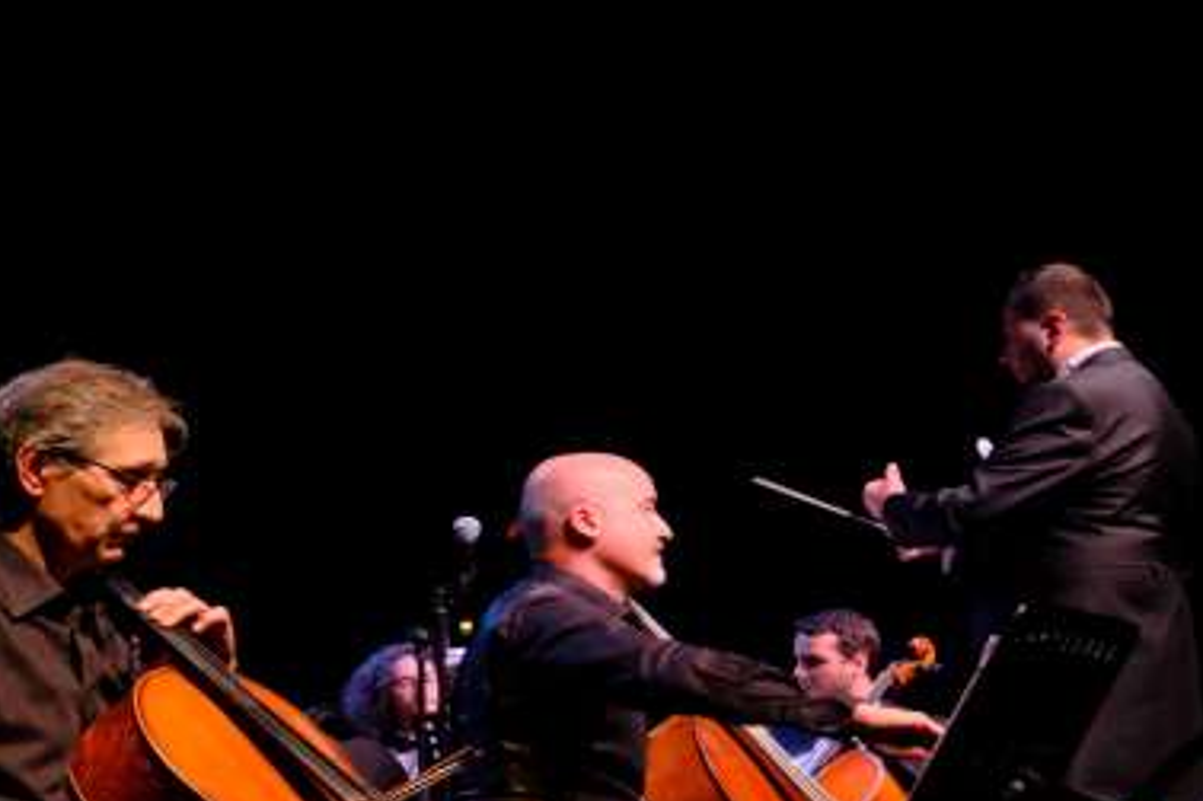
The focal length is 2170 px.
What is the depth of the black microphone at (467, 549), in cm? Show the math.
Edges: (467, 513), (467, 586)
Actual size across the view ≈ 17.0 cm
Apparent size = 586 - 513 = 73 px
Distance from the camera = focal length · actual size / apparent size = 2170 · 17.0 / 73 = 505.3 cm
